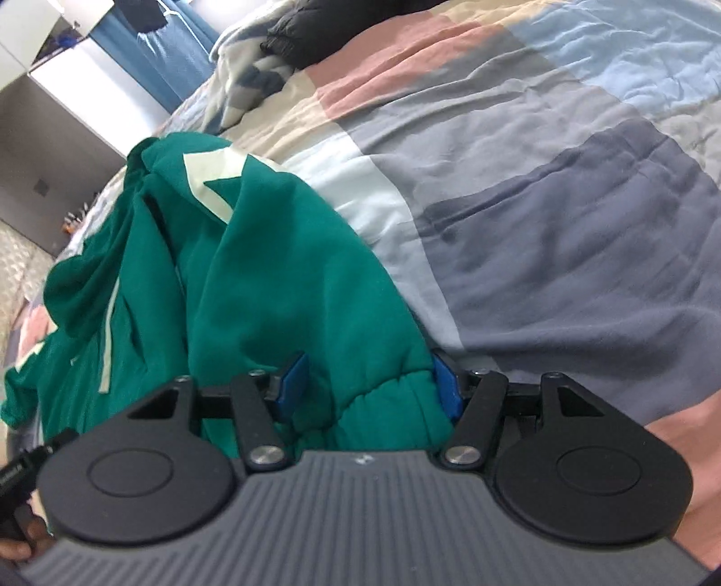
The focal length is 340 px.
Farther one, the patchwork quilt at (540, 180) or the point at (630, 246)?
The patchwork quilt at (540, 180)

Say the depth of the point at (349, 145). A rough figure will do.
0.24 m

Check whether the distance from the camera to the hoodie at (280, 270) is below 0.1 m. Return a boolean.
False

